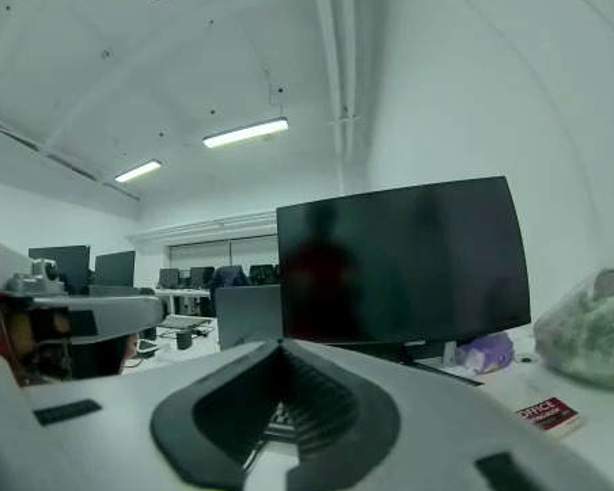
Q1. ok so point (x=219, y=117) and the dark monitor at (x=406, y=265), which one is further away from the camera in this shot
A1. point (x=219, y=117)

Q2. Give me the depth of point (x=314, y=57). [feet] No need to be exact. Just the number.
A2. 6

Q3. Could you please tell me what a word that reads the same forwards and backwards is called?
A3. It is called a palindrome.

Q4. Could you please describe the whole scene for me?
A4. This is a white-walled office seen from low over a desk, with a gripper's dark jaws in the foreground and a large curved screen just beyond them. Plastic bags and a small red item lie on the right side of the desk, while more desks, screens and chairs fill the background. Long ceiling lights shine overhead.

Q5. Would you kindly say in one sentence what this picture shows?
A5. It shows a wide-angle view from a gripper in a bright office, looking across a white desk towards a computer screen and other workstations.

Q6. distance camera point (x=337, y=149)
[feet] No need to be exact. Just the number.
A6. 10

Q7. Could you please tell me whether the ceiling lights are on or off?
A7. The ceiling lights are on.

Q8. Estimate how far from the lens point (x=117, y=223) is. [feet] No need to be exact. Just the number.
A8. 11

